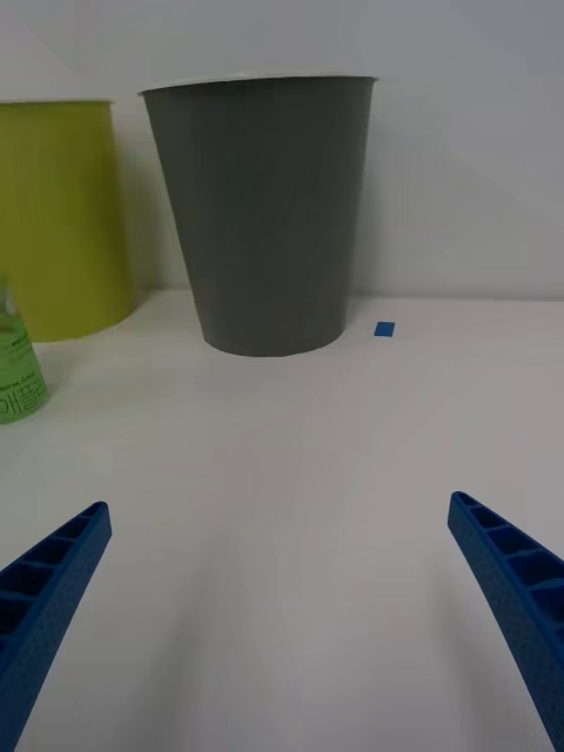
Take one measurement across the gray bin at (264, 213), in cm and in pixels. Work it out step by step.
Actual span ≈ 22.7 cm
Edge pixels: (257, 78), (267, 357)
Span in the image = √((267 − 257)² + (357 − 78)²) = 279 px
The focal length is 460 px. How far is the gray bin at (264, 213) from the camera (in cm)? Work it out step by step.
Depth = focal length × actual span / span in the image = 460 × 22.7 / 279 = 37.4 cm
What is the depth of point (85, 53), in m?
0.519
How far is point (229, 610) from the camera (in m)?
0.219
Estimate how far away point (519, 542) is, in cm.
13.0
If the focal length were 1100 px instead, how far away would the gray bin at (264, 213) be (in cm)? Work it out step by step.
Depth = focal length × actual span / span in the image = 1100 × 22.7 / 279 = 89.5 cm
